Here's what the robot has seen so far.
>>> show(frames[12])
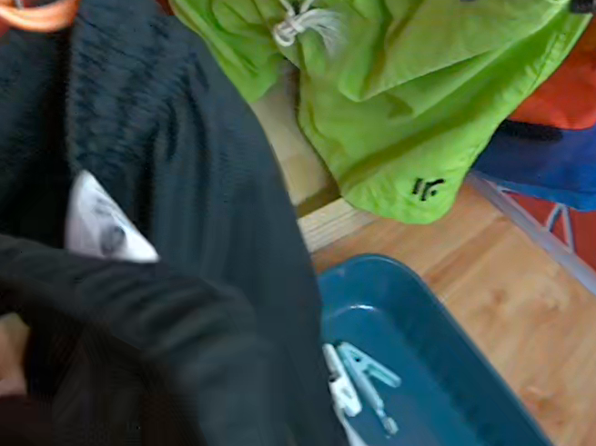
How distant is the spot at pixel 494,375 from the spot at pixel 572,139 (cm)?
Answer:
19.9 centimetres.
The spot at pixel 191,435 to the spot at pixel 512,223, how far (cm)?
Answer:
74.2 centimetres.
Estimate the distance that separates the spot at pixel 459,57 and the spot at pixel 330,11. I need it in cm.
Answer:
12.6 centimetres.
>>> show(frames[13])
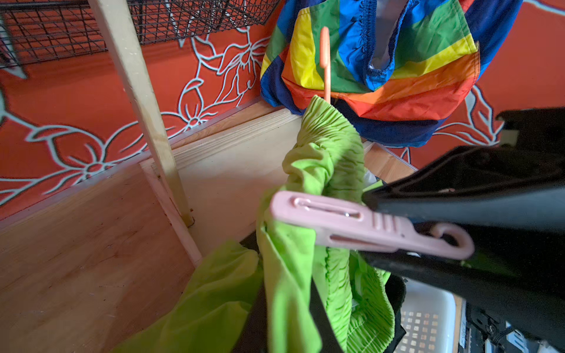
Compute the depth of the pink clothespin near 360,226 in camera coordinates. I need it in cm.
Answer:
9.5 centimetres.
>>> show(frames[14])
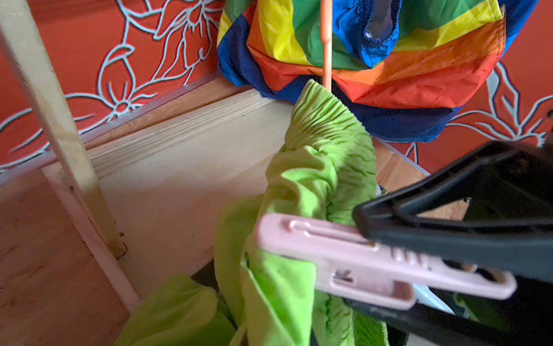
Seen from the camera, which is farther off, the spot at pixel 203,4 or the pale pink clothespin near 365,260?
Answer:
The spot at pixel 203,4.
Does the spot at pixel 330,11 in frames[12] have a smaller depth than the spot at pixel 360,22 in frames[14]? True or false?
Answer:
False.
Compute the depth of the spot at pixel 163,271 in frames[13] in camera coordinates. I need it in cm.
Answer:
33.0 centimetres.
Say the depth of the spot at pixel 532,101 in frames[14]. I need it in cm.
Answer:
54.5 centimetres.
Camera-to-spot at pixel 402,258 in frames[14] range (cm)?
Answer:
9.5 centimetres.
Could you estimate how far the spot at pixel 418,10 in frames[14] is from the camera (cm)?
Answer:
39.9 centimetres.
